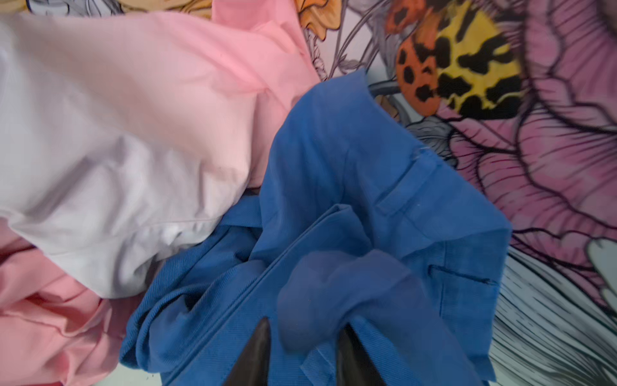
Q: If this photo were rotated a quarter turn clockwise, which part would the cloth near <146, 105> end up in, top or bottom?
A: top
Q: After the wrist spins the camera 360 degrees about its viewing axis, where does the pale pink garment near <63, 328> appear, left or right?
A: left
